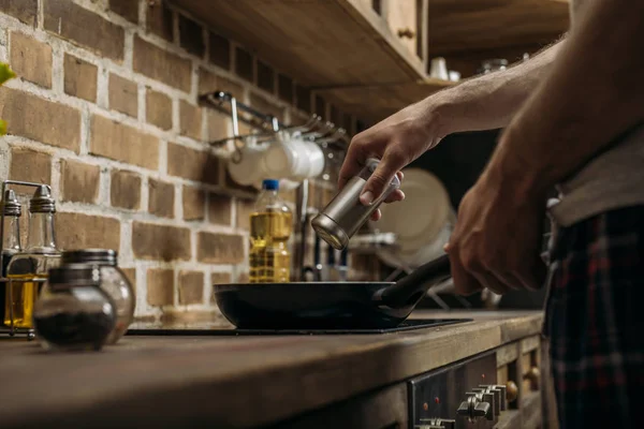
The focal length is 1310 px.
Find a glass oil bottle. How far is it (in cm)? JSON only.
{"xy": [32, 261], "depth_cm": 166.2}
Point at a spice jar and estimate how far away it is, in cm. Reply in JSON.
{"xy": [108, 284], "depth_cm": 139.0}
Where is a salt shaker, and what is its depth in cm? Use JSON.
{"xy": [349, 209], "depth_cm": 173.1}
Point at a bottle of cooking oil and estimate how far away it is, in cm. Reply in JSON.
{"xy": [269, 237], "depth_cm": 255.2}
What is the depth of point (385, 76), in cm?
289.9
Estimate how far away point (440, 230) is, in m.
3.360
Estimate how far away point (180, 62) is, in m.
2.349
